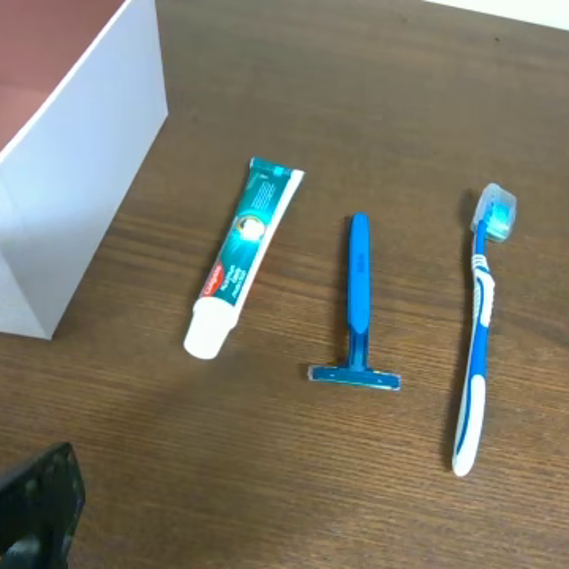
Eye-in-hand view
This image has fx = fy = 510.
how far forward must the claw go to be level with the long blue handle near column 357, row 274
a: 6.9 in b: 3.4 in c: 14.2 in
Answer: a
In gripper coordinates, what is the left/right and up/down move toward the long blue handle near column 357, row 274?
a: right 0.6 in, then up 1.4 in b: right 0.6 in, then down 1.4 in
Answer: b
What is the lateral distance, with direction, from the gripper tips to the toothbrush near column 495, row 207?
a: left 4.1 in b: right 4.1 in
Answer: b
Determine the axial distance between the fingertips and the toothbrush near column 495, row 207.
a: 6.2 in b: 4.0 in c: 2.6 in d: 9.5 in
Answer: d
